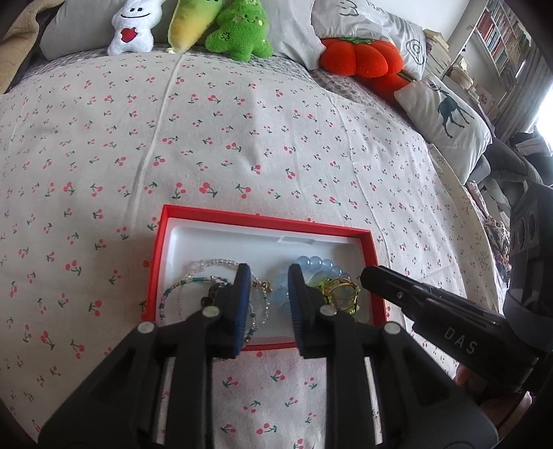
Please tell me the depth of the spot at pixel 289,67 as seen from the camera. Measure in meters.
About 0.468 m.
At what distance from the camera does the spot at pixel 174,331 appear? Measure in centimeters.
About 6.6 cm.
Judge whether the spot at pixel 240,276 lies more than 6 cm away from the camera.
Yes.
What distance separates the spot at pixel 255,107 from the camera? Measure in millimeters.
About 268 mm.
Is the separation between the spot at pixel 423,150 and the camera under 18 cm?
No.
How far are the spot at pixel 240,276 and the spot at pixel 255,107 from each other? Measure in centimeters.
About 24.9 cm.
